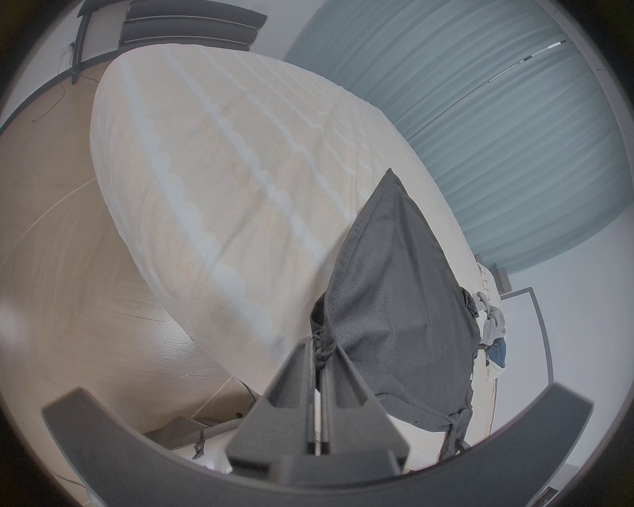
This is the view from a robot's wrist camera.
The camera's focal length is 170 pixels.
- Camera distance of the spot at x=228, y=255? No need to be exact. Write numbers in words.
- eleven centimetres
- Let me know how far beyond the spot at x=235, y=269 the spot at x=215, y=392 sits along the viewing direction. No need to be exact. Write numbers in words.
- twenty-four centimetres
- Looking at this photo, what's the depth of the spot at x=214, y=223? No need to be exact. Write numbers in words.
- eleven centimetres
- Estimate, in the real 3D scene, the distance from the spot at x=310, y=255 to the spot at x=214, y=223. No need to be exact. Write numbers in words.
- eight centimetres
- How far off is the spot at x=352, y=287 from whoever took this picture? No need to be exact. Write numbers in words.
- fifteen centimetres
